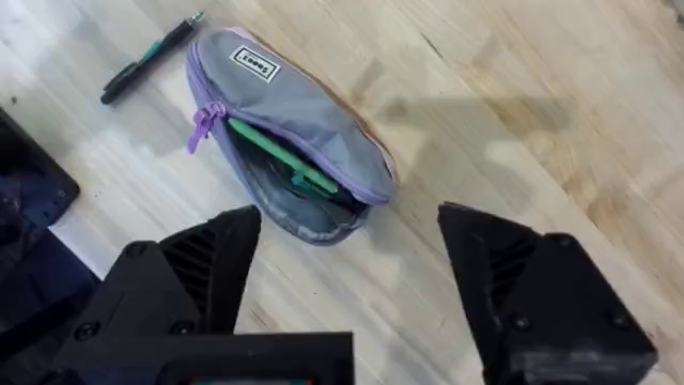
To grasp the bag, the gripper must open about 0.11 m.
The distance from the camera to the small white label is 0.33 m.
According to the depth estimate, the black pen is 0.40 m from the camera.
